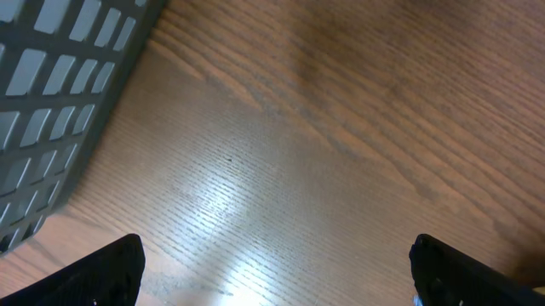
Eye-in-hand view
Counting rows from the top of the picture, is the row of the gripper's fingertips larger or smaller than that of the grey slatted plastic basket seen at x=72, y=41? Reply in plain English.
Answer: The row number is larger for the gripper's fingertips.
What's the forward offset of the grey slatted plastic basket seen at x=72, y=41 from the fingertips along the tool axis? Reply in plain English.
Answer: Close to 3.7 inches.
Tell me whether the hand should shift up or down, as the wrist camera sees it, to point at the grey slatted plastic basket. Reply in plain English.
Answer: Shift up.
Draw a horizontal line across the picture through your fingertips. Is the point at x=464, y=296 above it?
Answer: No.
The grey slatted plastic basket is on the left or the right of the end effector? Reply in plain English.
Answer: The answer is left.
